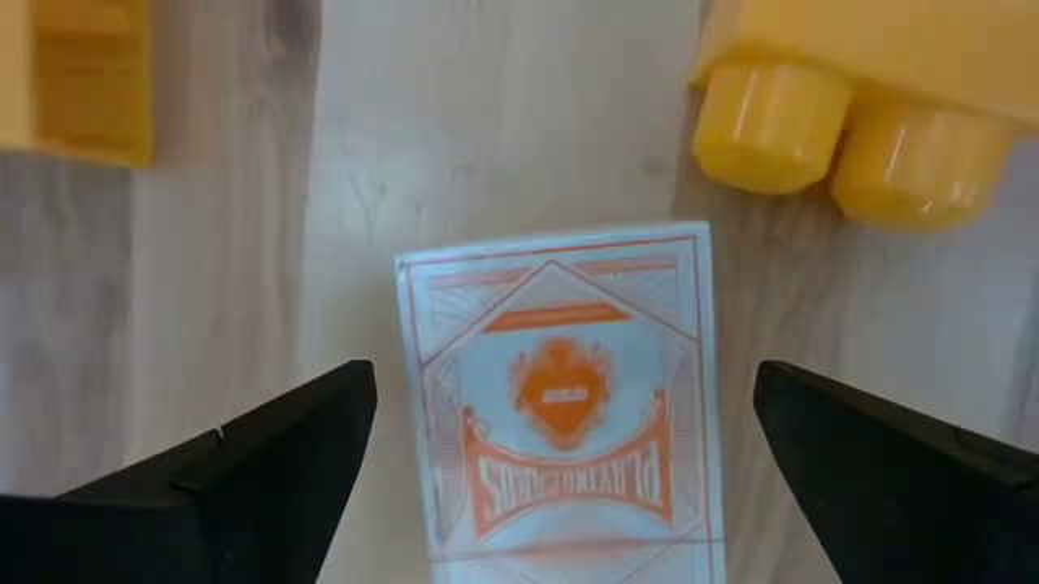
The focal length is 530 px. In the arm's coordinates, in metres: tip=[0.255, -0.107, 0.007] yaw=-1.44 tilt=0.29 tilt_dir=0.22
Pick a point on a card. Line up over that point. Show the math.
Card: at (557, 323)
Spot straight below the gripper: (569, 381)
Offset right in the image ≈ -0.003 m
Offset up in the image ≈ 0.014 m
Image right, in the arm's axes = (cos(yaw), sin(yaw)) = (cos(-1.44), sin(-1.44)) = (0.130, -0.991)
Image up, in the arm's axes = (-sin(yaw), cos(yaw)) = (0.991, 0.130)
Move = offset right × image right + offset up × image up = -0.003 × (0.130, -0.991) + 0.014 × (0.991, 0.130) = (0.013, 0.005) m
Goal = tip + move = (0.255, -0.107) + (0.013, 0.005) = (0.268, -0.102) m
Length of the move = √(0.013² + 0.005²) = 0.014 m
Lined up already (within 0.02 m)? 0.014 < 0.02, so yes
